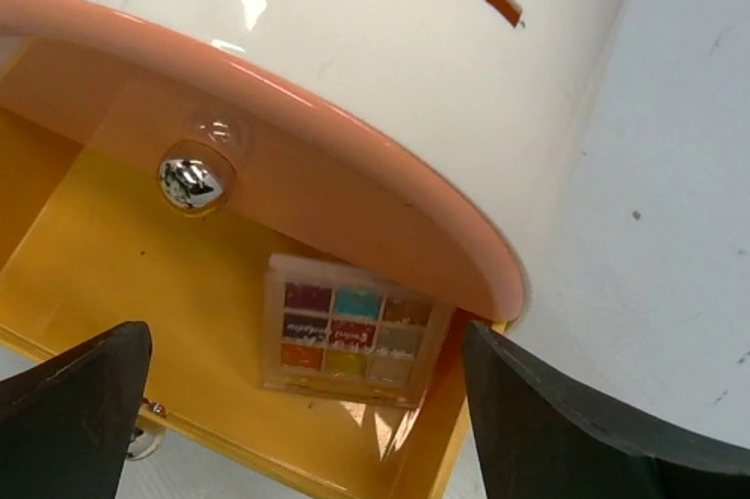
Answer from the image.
Lining my fingers up with the shut pink drawer at (239, 145) takes a sideways move of 1.9 centimetres to the left.
To line up with the multicolour palette at (353, 329), the gripper must shift right.
Looking down the gripper's axis, the fingertips are behind the multicolour palette at (353, 329) by 5.9 centimetres.
Along the gripper's pointing direction, the shut pink drawer at (239, 145) lies ahead of the fingertips by 4.8 centimetres.
